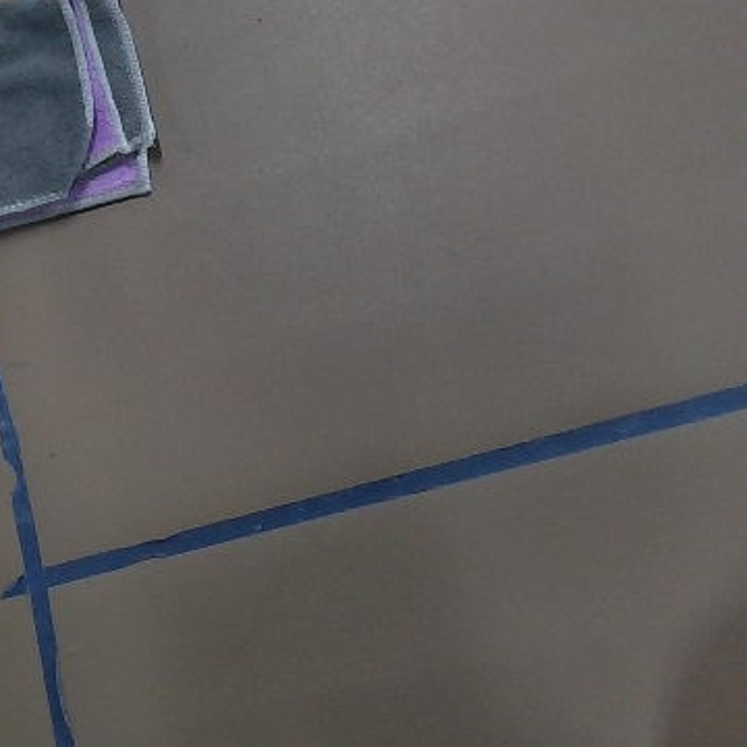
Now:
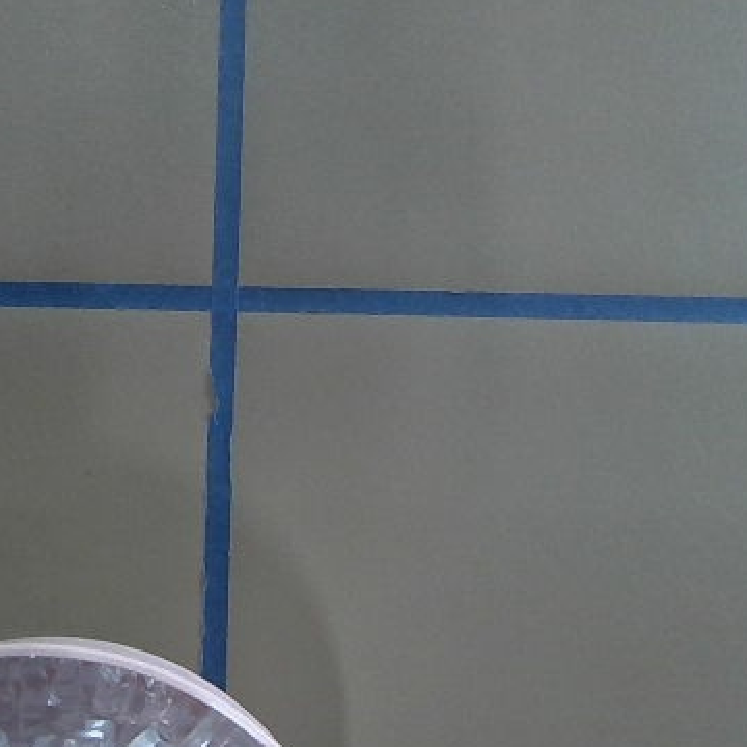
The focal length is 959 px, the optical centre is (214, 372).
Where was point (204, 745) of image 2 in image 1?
out of view
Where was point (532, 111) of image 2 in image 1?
out of view
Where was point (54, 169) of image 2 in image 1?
[721, 281]
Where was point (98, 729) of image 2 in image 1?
out of view
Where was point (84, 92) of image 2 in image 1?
[723, 209]
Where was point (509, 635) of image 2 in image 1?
out of view
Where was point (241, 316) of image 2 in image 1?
out of view
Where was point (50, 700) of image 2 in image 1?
out of view
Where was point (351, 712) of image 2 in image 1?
out of view
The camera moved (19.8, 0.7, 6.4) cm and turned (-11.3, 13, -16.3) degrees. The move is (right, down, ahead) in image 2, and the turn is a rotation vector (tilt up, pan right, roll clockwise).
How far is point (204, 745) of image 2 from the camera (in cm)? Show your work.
Match in image 1: out of view, so can't triangulate
Estimated depth ≈ 31.1 cm
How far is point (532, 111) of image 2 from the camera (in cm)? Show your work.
Match in image 1: out of view, so can't triangulate
Estimated depth ≈ 37.5 cm
